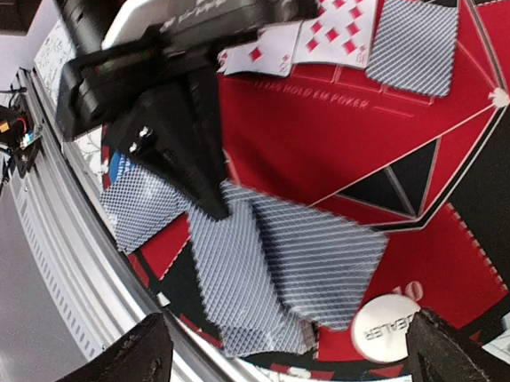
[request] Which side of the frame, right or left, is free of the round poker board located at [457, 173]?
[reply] left
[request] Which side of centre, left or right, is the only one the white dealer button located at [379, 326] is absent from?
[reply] left
